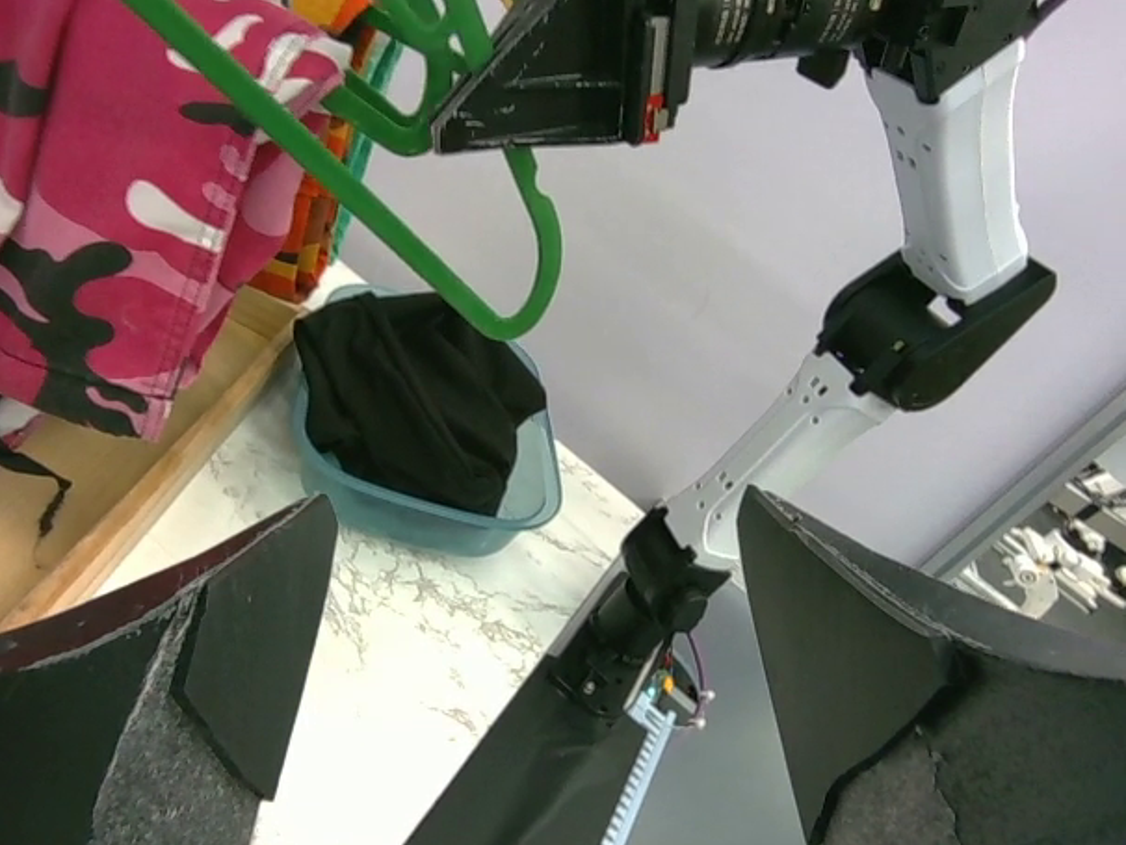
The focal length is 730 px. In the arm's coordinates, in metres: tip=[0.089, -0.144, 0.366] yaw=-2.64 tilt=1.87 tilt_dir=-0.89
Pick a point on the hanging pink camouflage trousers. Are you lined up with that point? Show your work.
Hanging pink camouflage trousers: at (67, 212)
Where the gripper would land if lowered straight down: below the picture
Offset right in the picture ≈ -0.190 m
Offset up in the picture ≈ 0.217 m
Picture right, in the arm's axes = (cos(yaw), sin(yaw)) = (cos(-2.64), sin(-2.64)) = (-0.877, -0.481)
Picture up, in the arm's axes = (-sin(yaw), cos(yaw)) = (0.481, -0.877)
Move = offset right × picture right + offset up × picture up = -0.190 × (-0.877, -0.481) + 0.217 × (0.481, -0.877) = (0.271, -0.099) m
New position = tip + move = (0.089, -0.144) + (0.271, -0.099) = (0.360, -0.243) m
Length of the move = √(0.271² + (-0.099)²) = 0.289 m
Lined up (within 0.02 m)? 0.289 ≥ 0.02, so no
